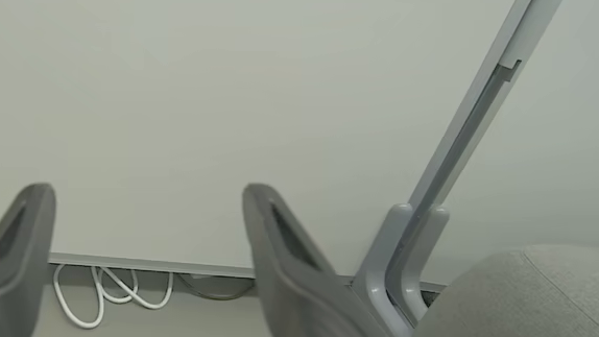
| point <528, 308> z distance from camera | 60.4 cm. |
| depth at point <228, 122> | 70.1 cm. |
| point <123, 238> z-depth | 72.9 cm. |
